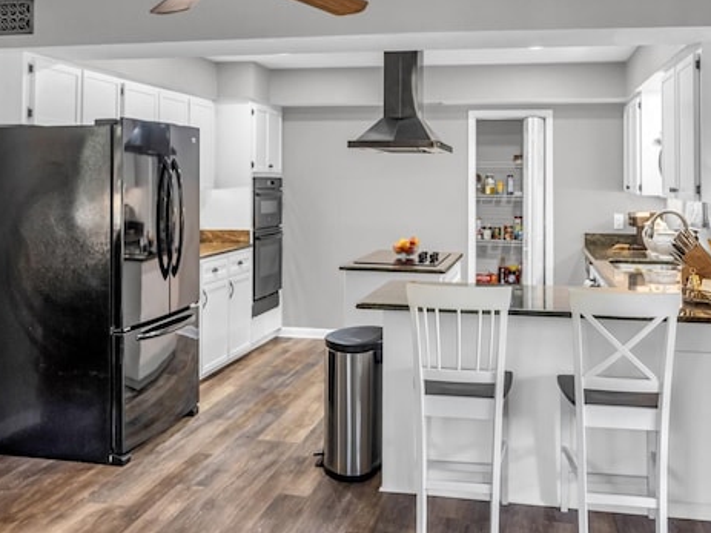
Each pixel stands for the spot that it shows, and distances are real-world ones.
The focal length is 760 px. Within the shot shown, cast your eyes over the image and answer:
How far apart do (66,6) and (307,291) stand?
3929 millimetres

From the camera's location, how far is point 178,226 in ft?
14.4

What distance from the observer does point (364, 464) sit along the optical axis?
371 centimetres

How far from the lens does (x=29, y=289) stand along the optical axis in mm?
4034

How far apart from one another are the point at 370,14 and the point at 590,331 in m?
1.74

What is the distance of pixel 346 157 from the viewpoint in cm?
720

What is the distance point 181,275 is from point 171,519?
162 centimetres

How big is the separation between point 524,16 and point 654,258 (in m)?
3.06

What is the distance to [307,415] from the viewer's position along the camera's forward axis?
4804mm

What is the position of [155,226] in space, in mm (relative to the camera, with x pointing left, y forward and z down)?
(1086, 4154, -216)

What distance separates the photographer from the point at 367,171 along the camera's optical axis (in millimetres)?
7168

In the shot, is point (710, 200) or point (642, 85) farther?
point (642, 85)

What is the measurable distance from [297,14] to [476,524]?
96.7 inches

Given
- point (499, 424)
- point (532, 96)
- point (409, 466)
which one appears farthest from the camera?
point (532, 96)

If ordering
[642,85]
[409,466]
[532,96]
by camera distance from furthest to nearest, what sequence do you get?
[532,96], [642,85], [409,466]

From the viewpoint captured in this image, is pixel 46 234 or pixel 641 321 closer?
pixel 641 321

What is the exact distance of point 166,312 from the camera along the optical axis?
431 centimetres

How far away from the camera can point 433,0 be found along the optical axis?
11.3 feet

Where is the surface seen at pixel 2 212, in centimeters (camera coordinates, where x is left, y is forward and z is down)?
(187, 406, -28)

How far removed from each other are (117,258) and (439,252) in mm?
3546

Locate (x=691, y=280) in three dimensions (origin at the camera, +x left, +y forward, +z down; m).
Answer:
(-1.63, 3.62, 0.07)

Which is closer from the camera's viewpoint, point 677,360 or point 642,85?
point 677,360

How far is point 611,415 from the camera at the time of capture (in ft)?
9.46
